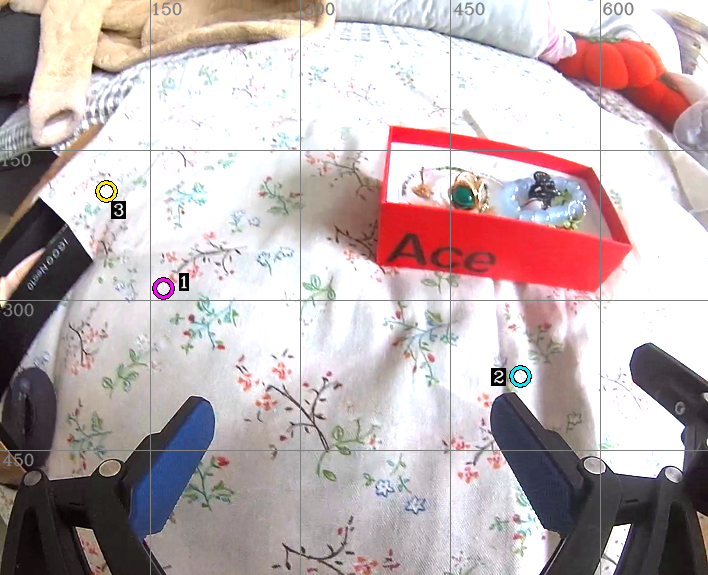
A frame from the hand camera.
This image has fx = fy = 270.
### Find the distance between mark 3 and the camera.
25.1 cm

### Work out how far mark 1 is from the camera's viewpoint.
19.2 cm

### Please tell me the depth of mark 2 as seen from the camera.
17.9 cm

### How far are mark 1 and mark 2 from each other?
24.0 cm

